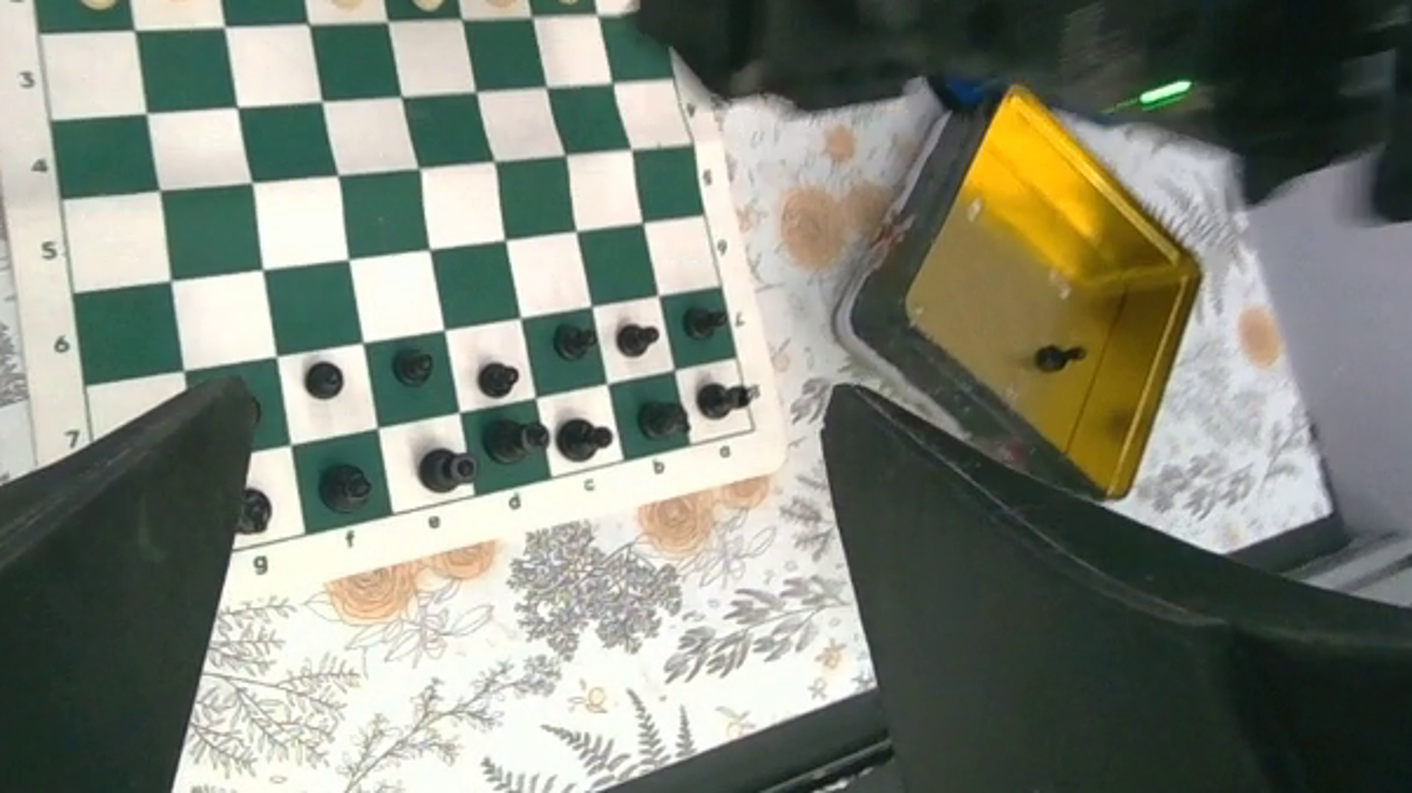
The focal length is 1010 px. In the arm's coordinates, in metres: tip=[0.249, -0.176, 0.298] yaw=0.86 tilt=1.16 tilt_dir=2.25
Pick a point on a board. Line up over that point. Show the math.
Board: at (327, 186)
Spot straight below the gripper: (271, 483)
Gap right in the picture ≈ 0.014 m
Gap up in the picture ≈ 0.127 m
Picture right, in the arm's axes = (cos(yaw), sin(yaw)) = (cos(0.86), sin(0.86)) = (0.652, 0.758)
Picture up, in the arm's axes = (-sin(yaw), cos(yaw)) = (-0.758, 0.652)
Move = gap right × picture right + gap up × picture up = 0.014 × (0.652, 0.758) + 0.127 × (-0.758, 0.652) = (-0.087, 0.093) m
Target = tip + move = (0.249, -0.176) + (-0.087, 0.093) = (0.162, -0.083) m
Length of the move = √((-0.087)² + 0.093²) = 0.127 m
Lined up before the move (within 0.02 m)? 0.127 ≥ 0.02, so no
